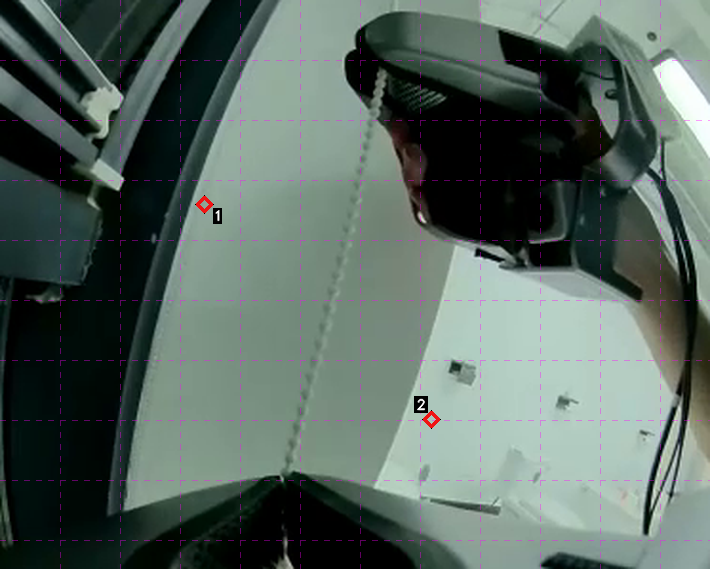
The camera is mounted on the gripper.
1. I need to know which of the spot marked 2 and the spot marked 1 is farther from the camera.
Of the two, the spot marked 2 and the spot marked 1, the farther is the spot marked 2.
